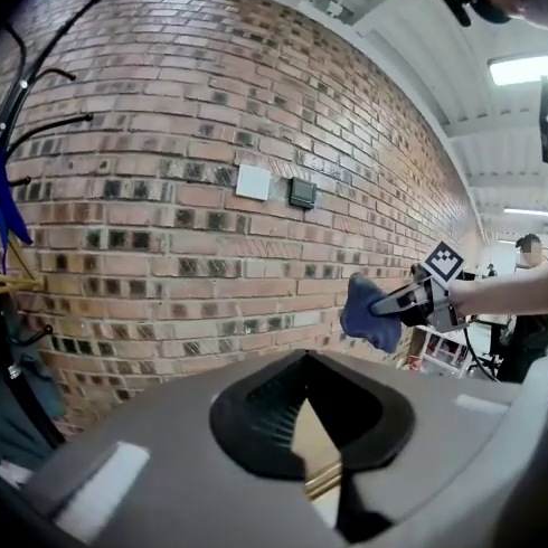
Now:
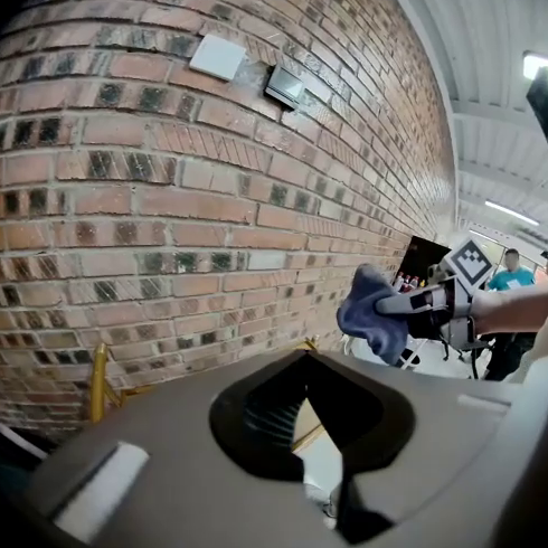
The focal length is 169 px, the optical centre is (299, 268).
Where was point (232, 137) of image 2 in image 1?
[274, 240]
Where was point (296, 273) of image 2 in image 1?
[330, 325]
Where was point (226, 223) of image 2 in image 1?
[276, 297]
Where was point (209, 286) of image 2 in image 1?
[266, 342]
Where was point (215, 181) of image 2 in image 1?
[267, 271]
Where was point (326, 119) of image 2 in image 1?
[335, 205]
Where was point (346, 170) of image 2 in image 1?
[358, 238]
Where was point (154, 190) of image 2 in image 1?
[228, 282]
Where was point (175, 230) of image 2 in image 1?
[243, 306]
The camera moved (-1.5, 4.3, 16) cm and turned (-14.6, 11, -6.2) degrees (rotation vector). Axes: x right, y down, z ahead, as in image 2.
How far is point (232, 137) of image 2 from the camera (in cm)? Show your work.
In image 1: (274, 240)
Lens distortion: too large to triangulate
Estimated depth: about 27.0 cm
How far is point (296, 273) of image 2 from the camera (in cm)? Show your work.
In image 1: (330, 325)
Lens distortion: small
With the camera's turn undone = (330, 325) rotated by (14.6, -11, 6.2) degrees = (293, 281)
Disparity in y = 281 - 273 = 8 px, too small to triangulate
Estimated depth: about 55.9 cm
